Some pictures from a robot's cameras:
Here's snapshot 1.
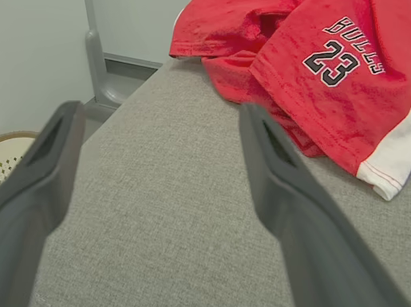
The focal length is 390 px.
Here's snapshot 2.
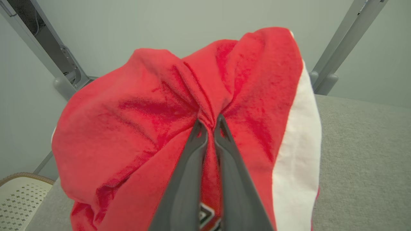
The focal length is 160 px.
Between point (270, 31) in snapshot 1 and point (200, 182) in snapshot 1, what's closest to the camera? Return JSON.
{"result": "point (200, 182) in snapshot 1"}
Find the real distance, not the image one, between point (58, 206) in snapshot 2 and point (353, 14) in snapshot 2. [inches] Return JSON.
{"result_in": 26.6}
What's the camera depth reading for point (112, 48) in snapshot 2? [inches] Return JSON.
{"result_in": 22.9}
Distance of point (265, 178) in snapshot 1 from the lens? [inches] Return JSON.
{"result_in": 3.5}
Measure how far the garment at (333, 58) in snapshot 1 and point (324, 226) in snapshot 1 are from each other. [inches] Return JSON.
{"result_in": 10.7}
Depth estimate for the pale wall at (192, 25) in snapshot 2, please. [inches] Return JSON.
{"result_in": 18.4}
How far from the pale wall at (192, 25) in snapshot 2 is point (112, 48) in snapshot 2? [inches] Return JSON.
{"result_in": 13.1}
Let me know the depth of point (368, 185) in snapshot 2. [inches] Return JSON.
{"result_in": 6.8}
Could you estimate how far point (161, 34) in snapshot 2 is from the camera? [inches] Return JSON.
{"result_in": 19.9}
